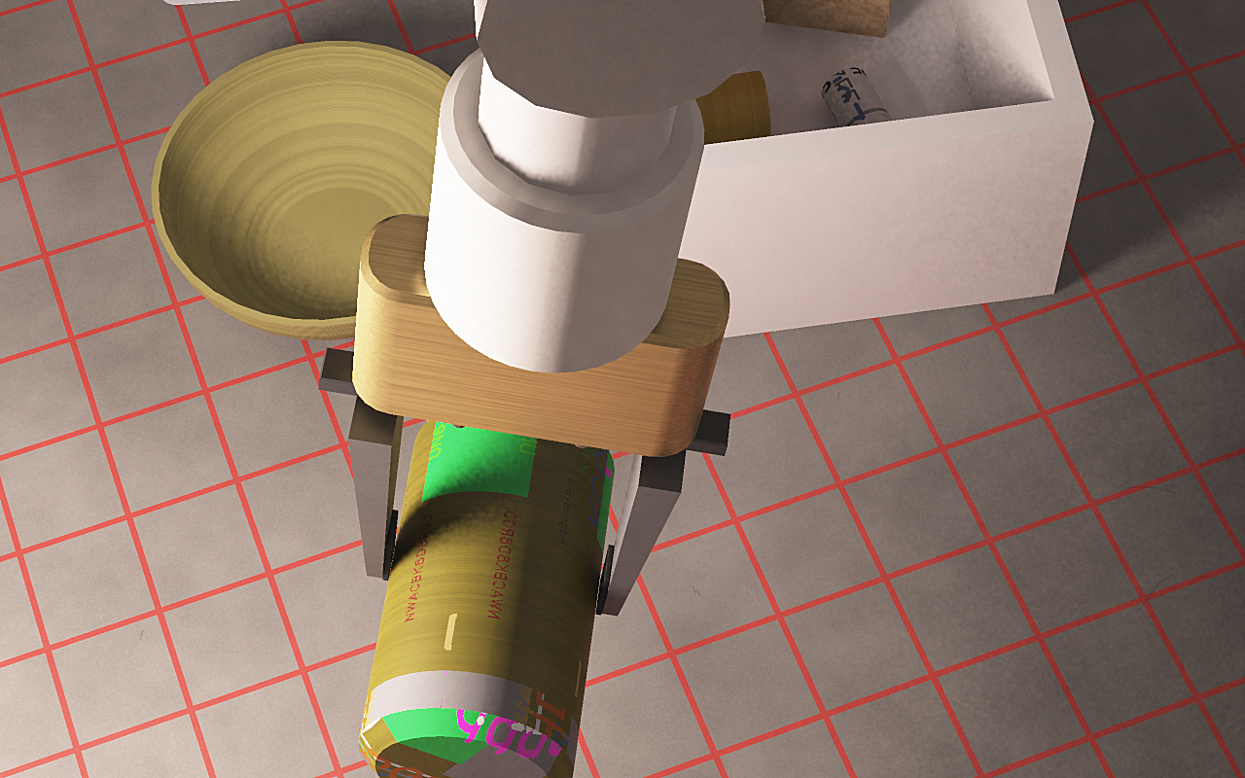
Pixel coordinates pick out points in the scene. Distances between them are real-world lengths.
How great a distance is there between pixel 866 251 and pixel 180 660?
315 mm

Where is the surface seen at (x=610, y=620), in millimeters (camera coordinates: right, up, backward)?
(-5, -90, -1013)

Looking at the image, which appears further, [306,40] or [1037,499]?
[306,40]

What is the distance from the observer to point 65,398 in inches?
42.08

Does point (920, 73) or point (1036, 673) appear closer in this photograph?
point (1036, 673)

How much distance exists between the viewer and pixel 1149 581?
40.08 inches

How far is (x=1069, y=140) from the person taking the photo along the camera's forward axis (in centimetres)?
99.3

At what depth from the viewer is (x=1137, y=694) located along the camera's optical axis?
993 mm

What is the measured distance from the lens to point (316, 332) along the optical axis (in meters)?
1.03

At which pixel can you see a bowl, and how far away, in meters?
(296, 179), 1.117 meters

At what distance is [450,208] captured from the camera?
61.8 centimetres

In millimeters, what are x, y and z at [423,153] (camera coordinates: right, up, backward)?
(-85, 101, -1110)

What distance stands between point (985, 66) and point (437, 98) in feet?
0.77

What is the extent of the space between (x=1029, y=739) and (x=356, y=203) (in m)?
0.36

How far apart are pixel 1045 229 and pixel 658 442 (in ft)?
1.27

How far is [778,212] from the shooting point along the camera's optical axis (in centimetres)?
100.6

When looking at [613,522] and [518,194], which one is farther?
[613,522]

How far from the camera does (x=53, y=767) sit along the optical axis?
0.98 m
